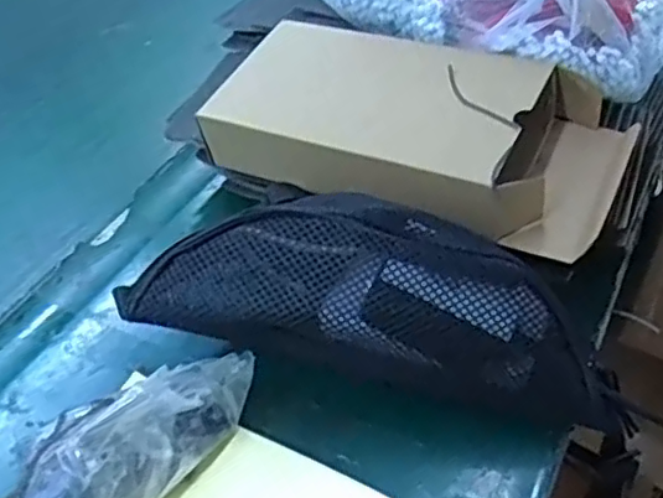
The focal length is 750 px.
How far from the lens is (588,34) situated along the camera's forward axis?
491 millimetres

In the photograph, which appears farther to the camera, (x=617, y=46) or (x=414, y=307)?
(x=617, y=46)

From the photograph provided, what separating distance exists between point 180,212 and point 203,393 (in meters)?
0.232

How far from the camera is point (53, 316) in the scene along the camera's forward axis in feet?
1.841

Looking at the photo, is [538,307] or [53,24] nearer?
[538,307]

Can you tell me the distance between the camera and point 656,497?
0.777 metres

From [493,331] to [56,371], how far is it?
11.69 inches

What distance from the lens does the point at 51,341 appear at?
0.547 metres

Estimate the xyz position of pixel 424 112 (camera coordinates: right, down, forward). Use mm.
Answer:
(65, -95, 517)

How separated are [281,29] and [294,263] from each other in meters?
0.229

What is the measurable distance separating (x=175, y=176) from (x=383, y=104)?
0.712ft

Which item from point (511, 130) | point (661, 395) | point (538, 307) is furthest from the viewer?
point (661, 395)

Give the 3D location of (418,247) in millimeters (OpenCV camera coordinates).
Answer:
(50, -1, 432)

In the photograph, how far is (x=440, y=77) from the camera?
0.516m

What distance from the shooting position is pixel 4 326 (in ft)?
1.829

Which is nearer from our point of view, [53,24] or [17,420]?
[17,420]

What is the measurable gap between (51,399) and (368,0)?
364 mm

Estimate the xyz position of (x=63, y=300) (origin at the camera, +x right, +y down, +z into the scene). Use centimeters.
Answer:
(-19.6, 3.7, 57.1)

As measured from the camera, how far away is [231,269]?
45.1 centimetres

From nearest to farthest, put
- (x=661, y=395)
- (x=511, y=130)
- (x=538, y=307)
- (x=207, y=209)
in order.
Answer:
(x=538, y=307) < (x=511, y=130) < (x=207, y=209) < (x=661, y=395)

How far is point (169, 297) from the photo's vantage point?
45.2cm

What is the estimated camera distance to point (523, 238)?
19.62 inches

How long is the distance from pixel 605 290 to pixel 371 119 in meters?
0.200
